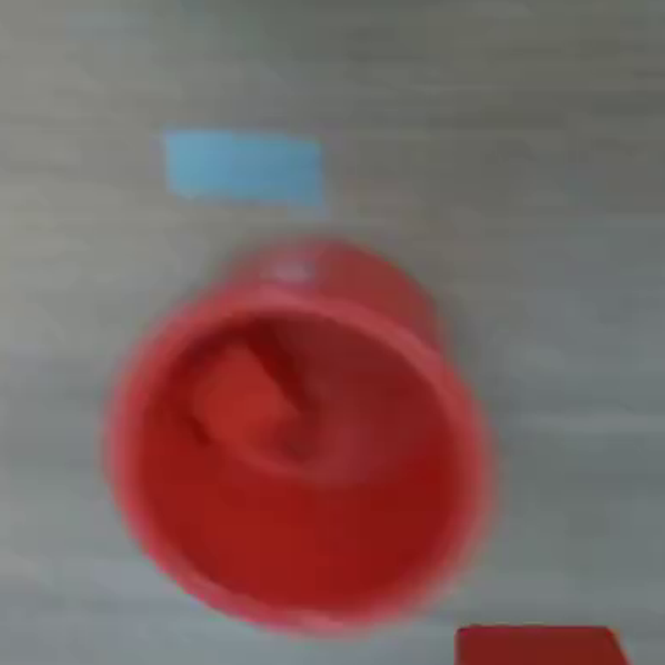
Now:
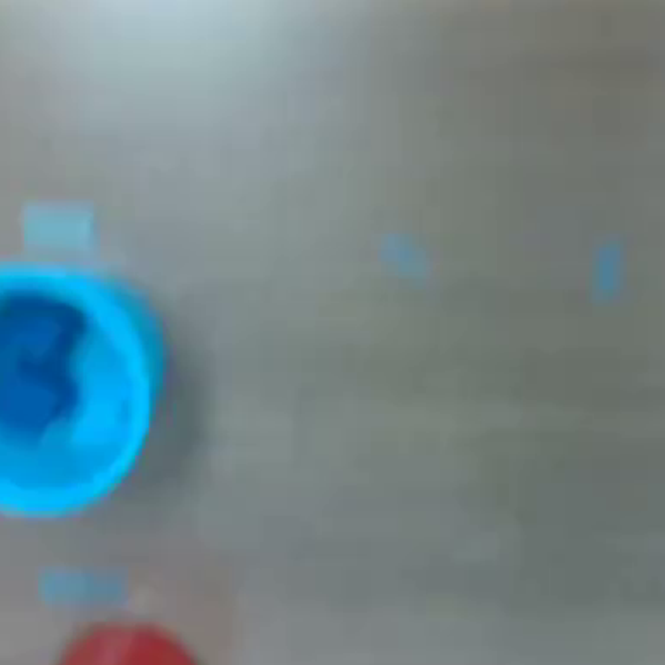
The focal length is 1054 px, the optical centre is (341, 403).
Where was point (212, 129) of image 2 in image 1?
out of view
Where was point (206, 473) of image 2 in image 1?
out of view
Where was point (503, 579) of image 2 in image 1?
out of view
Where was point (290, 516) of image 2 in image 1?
[643, 45]
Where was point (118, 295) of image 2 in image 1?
out of view
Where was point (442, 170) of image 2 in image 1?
out of view
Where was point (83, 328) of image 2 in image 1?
out of view
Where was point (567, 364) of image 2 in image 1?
out of view
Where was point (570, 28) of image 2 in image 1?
out of view
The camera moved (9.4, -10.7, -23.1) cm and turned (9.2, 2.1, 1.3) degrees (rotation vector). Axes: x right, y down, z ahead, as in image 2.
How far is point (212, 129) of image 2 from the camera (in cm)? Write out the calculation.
In image 1: out of view, so can't triangulate
Depth by eye ~ 47.4 cm
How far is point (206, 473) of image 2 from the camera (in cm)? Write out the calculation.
In image 1: out of view, so can't triangulate
Depth by eye ~ 52.3 cm
